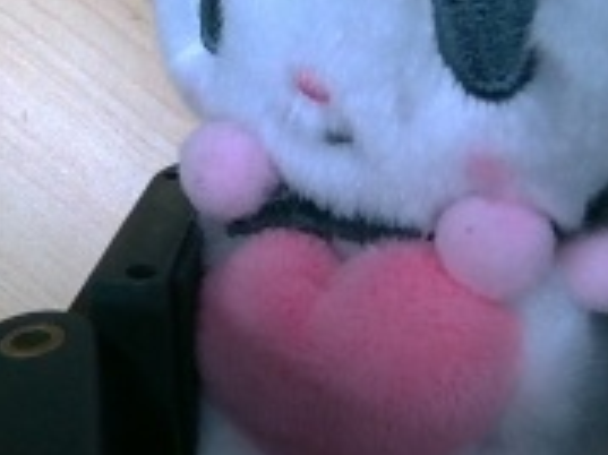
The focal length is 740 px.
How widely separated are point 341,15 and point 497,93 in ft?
0.05

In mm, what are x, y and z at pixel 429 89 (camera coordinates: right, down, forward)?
(11, -13, 66)

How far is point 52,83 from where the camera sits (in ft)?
0.67

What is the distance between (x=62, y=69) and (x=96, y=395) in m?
0.16

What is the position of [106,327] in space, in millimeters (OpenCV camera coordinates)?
(-20, 10, 76)

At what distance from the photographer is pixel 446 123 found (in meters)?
0.07

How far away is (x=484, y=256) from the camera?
0.07 meters

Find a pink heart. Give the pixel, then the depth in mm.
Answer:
(361, 368), 73 mm

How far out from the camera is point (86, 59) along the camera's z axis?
20.2 cm

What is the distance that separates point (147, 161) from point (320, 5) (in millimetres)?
141

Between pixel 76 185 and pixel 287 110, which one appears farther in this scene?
pixel 76 185

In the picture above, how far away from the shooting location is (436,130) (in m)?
0.07

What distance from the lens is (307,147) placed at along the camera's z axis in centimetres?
7.5

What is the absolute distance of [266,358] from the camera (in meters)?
0.08

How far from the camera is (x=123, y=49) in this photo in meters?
0.20

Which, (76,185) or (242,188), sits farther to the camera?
(76,185)

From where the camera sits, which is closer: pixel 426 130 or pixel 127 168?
pixel 426 130

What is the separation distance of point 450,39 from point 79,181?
16.1 cm
